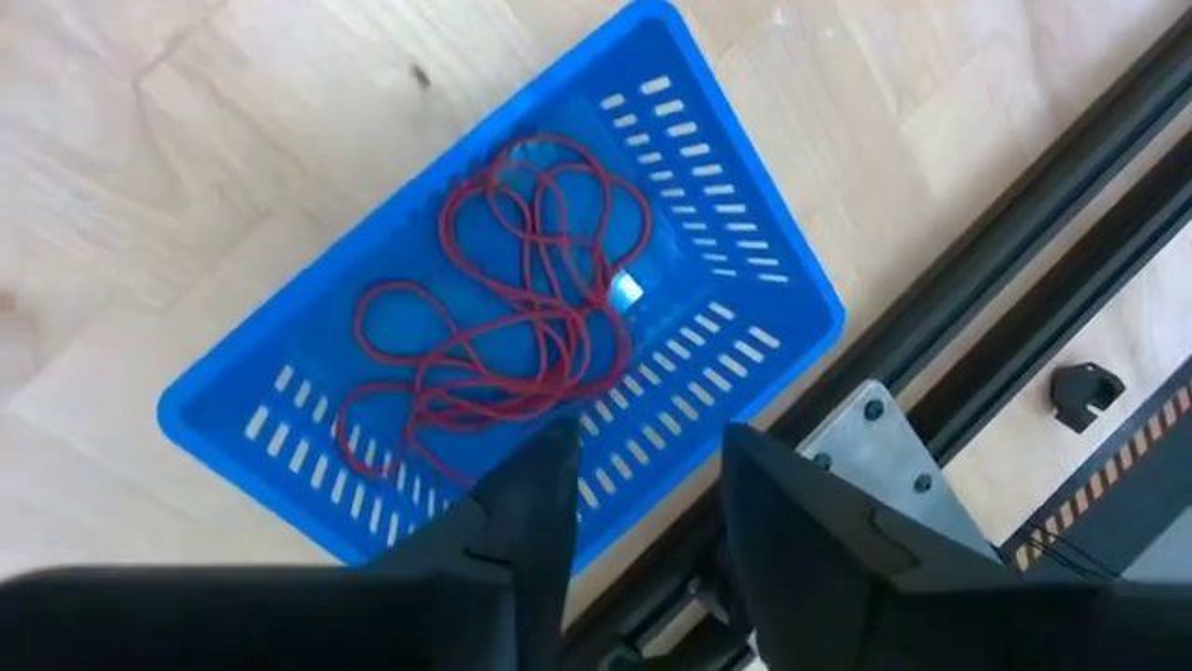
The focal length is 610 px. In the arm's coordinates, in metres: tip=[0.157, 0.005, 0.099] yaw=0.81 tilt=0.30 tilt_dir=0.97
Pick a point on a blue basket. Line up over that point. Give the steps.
Blue basket: at (505, 375)
Where the gripper would land: (538, 299)
Offset right in the image ≈ -0.012 m
Offset up in the image ≈ -0.027 m
Image right, in the arm's axes = (cos(yaw), sin(yaw)) = (cos(0.81), sin(0.81)) = (0.689, 0.724)
Image up, in the arm's axes = (-sin(yaw), cos(yaw)) = (-0.724, 0.689)
Move = offset right × image right + offset up × image up = -0.012 × (0.689, 0.724) + (-0.027) × (-0.724, 0.689) = (0.011, -0.027) m
Goal = tip + move = (0.157, 0.005) + (0.011, -0.027) = (0.168, -0.022) m
Length of the move = √(0.011² + (-0.027)²) = 0.029 m
Lined up already (within 0.02 m)? 0.029 ≥ 0.02, so no
